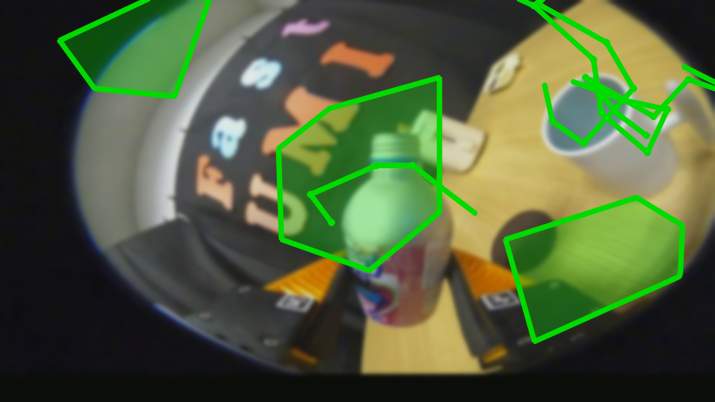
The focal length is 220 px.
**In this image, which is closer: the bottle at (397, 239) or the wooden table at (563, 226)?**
bottle

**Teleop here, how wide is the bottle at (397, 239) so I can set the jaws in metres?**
0.057

